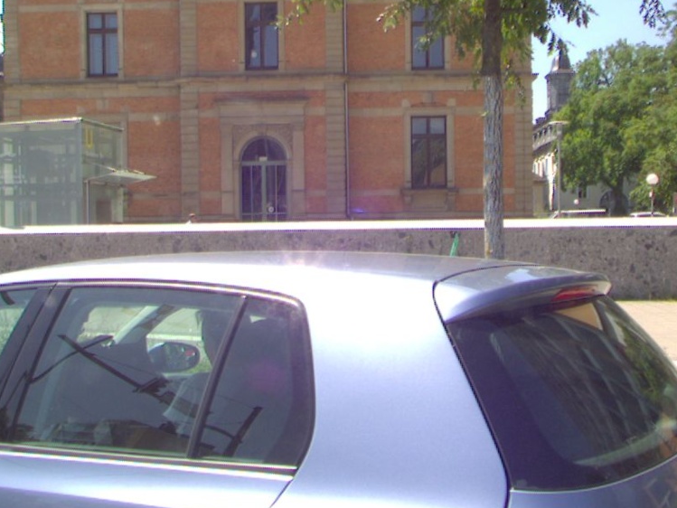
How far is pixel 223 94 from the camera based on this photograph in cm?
3261

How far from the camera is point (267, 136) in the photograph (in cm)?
3278

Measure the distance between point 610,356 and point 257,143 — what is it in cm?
3676

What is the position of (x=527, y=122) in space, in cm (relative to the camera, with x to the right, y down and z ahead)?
(697, -468, 3305)

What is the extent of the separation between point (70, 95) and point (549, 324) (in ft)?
111

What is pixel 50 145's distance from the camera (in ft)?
80.3

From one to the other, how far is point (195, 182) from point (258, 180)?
6.37m

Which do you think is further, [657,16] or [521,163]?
[521,163]

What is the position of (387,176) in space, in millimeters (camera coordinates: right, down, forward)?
(1778, -2786, 33283)

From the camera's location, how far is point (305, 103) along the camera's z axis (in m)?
32.3

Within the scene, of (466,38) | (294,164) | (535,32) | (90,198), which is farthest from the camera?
(294,164)

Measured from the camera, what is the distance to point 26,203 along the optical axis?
24.7 metres

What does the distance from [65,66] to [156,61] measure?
138 inches

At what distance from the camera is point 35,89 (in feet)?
110

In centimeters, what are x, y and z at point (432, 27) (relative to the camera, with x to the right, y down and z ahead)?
(57, -134, 544)

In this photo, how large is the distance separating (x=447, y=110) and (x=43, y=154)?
49.9ft

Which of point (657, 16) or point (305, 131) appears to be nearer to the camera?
point (657, 16)

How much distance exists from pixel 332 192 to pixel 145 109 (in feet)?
25.6

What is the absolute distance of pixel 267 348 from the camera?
10.1 ft

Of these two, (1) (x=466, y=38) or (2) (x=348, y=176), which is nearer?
(1) (x=466, y=38)

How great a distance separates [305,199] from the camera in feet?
107

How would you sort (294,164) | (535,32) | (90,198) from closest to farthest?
(535,32) → (90,198) → (294,164)

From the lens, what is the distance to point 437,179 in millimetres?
38412
